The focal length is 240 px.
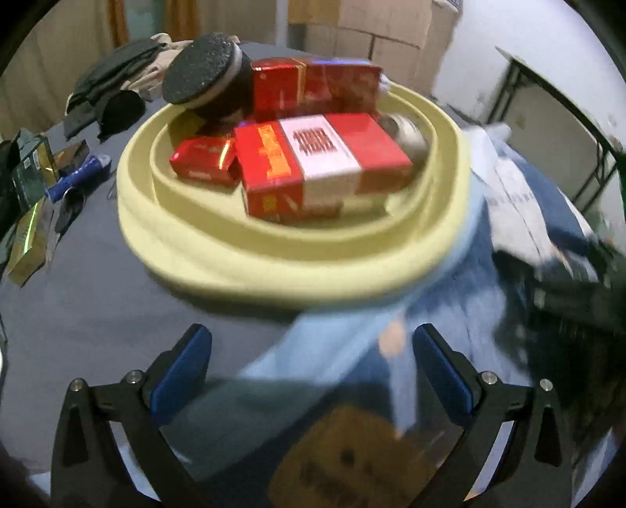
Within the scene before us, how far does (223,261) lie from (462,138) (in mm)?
186

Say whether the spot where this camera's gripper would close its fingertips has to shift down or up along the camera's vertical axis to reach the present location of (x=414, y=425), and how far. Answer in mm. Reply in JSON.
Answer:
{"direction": "down", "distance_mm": 42}

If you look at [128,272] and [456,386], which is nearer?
[456,386]

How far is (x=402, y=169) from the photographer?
0.107 metres

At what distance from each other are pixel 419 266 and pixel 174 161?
0.508 feet

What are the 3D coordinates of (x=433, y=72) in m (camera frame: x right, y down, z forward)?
(0.888, -1.363, 1.162)

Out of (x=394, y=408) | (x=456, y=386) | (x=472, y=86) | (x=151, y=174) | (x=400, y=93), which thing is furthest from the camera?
(x=472, y=86)

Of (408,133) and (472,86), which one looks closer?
(408,133)

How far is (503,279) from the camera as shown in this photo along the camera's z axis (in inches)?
4.68

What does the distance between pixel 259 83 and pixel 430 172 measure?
4.64 inches

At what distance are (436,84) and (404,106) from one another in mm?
1852

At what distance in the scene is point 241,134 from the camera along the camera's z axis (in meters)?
0.106

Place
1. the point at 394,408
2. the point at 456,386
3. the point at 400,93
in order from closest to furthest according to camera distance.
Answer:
the point at 456,386
the point at 394,408
the point at 400,93

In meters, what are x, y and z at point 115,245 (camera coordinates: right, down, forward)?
(-0.131, -0.010, 0.121)

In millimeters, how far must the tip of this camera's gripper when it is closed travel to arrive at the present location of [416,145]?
132

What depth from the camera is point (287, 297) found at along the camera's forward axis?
0.285ft

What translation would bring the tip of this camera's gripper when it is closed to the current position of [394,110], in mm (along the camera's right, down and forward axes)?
(81, -180, 59)

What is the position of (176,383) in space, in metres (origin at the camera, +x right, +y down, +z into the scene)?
(-0.048, 0.044, 0.067)

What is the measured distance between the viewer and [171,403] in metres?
0.061

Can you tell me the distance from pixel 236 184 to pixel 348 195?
0.072 m

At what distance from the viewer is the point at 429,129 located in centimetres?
16.3

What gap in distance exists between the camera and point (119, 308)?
102mm

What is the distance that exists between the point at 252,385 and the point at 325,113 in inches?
6.10

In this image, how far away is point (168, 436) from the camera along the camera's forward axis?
0.072 meters

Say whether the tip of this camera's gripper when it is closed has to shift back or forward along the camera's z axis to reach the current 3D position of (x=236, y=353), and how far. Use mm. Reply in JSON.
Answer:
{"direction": "back", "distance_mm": 30}

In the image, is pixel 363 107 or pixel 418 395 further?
pixel 363 107

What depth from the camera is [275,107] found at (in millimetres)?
118
